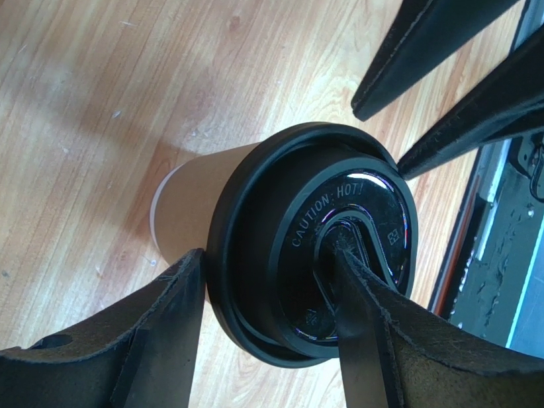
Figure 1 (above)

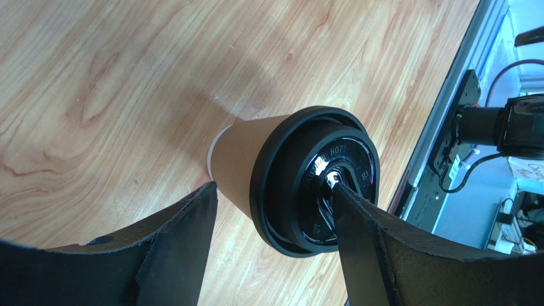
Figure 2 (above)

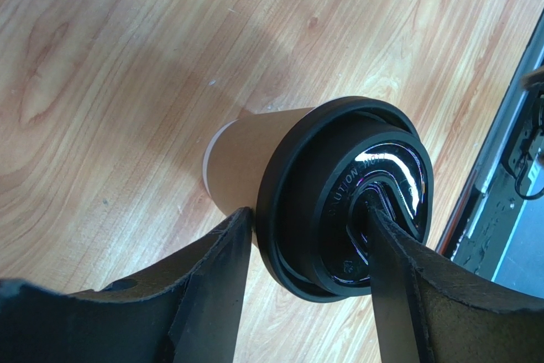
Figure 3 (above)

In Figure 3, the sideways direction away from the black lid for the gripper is left.
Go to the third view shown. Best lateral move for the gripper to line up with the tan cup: left.
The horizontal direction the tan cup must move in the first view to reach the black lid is right.
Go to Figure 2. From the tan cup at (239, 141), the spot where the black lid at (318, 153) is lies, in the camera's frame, 4 centimeters to the right, 1 centimeter down and 4 centimeters back.
